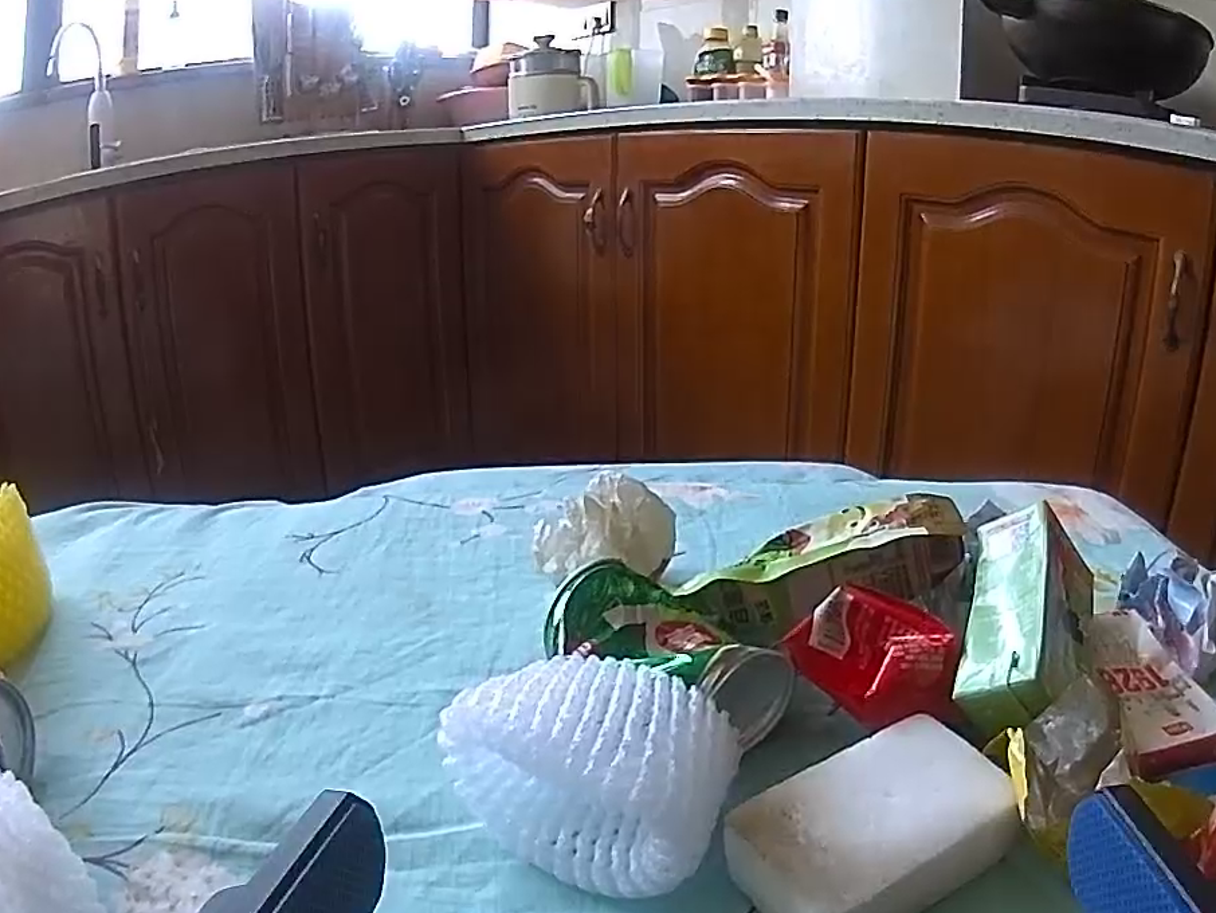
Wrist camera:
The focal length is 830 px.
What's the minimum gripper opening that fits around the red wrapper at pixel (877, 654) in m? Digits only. 0.071
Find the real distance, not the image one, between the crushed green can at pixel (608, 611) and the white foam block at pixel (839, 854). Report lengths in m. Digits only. 0.143
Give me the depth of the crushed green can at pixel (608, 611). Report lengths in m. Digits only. 0.331
